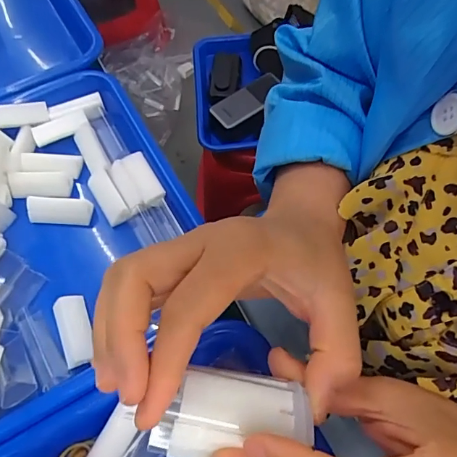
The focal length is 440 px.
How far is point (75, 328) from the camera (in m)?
0.289
